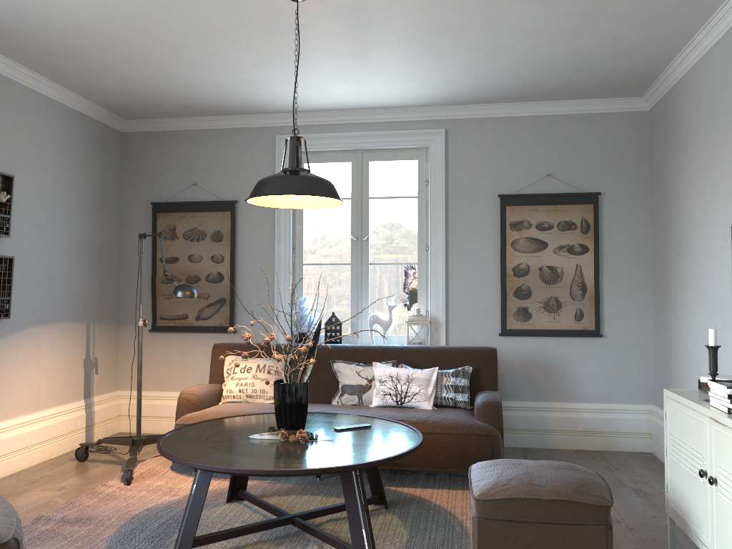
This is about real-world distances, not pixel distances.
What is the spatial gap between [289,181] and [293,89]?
1.98 metres

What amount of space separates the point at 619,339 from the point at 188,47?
3.77 meters

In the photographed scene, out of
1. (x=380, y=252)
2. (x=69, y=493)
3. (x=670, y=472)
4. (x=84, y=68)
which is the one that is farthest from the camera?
(x=380, y=252)

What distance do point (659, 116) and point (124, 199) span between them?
4469 millimetres

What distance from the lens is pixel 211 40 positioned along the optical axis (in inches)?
152

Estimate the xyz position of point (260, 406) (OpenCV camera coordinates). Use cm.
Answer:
(-71, 92, 428)

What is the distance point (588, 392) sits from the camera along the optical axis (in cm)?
497

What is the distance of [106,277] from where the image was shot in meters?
5.42

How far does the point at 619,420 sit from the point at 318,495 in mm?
2517

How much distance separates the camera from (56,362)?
4752 mm

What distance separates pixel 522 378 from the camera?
505cm

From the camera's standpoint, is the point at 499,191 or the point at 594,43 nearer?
the point at 594,43

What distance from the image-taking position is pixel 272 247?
5.42 meters

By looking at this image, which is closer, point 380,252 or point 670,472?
point 670,472

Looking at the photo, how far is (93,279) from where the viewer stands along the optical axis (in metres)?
5.22

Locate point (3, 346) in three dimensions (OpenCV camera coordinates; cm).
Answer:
(-241, 50, 420)

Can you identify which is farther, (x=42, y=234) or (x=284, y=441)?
(x=42, y=234)

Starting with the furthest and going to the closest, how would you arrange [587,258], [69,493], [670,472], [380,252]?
1. [380,252]
2. [587,258]
3. [69,493]
4. [670,472]

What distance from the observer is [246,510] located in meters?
3.45

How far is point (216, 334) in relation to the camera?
5468 millimetres

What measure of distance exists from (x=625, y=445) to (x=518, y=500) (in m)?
2.80

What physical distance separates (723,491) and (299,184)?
7.01 feet

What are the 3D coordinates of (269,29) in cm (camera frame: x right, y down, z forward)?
(-56, -140, 369)
